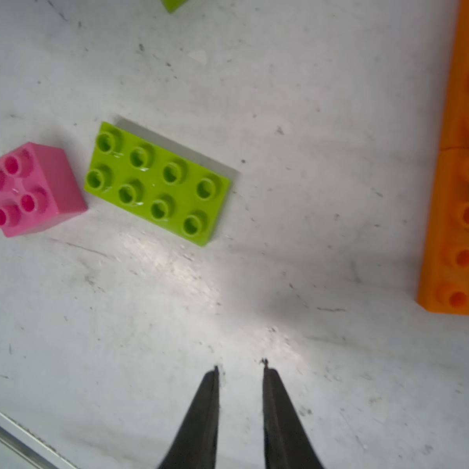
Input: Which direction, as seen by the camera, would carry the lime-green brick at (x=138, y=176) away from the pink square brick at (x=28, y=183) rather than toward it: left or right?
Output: Right.
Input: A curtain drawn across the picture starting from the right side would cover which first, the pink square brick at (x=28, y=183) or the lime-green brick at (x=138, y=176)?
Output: The lime-green brick.
